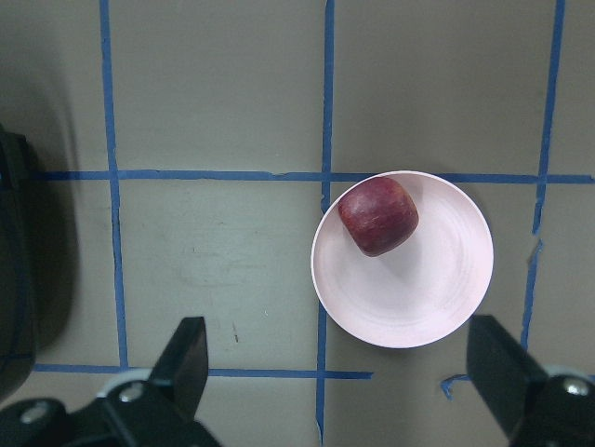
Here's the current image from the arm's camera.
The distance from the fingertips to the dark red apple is 26.2 centimeters.
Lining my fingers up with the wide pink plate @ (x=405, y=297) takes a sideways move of 9.7 centimeters to the right.
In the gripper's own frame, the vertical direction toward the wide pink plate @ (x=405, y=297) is down.
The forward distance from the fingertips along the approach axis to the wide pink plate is 32.6 centimeters.
